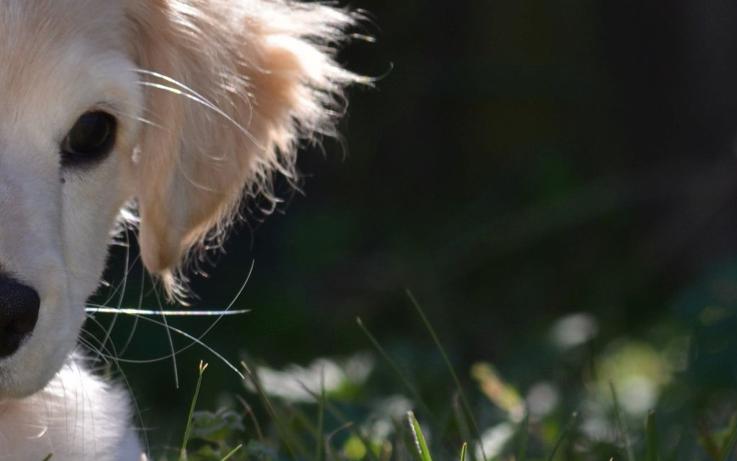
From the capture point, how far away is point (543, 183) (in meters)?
5.50

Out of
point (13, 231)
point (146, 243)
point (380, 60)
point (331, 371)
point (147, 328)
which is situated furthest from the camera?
point (380, 60)

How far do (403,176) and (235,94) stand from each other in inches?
104

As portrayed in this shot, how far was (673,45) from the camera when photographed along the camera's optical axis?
5.77m

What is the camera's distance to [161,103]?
3.04 m

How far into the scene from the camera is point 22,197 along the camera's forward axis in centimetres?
259

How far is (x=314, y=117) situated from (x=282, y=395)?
53 cm

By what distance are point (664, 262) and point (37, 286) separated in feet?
11.3

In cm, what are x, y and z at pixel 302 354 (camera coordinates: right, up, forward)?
(-18, -33, 488)

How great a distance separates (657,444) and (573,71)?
3104mm

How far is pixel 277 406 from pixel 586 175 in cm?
253

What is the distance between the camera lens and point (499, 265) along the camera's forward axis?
18.3 ft

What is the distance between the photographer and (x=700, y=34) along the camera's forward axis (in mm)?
5748

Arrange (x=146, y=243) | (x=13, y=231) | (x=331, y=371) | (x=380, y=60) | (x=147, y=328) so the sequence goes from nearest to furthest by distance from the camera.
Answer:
(x=13, y=231) < (x=146, y=243) < (x=331, y=371) < (x=147, y=328) < (x=380, y=60)

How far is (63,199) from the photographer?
2.78 metres

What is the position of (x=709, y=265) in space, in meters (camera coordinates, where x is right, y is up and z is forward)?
(1.04, -0.11, 5.69)

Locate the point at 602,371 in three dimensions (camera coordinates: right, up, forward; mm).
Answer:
(574, -347, 4542)

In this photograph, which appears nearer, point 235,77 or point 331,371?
point 235,77

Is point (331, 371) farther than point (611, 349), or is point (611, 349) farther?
point (611, 349)

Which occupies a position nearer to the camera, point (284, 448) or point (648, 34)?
point (284, 448)

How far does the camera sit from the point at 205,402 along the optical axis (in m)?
4.56

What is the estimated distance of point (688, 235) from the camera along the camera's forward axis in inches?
224

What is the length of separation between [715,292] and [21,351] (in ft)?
7.20
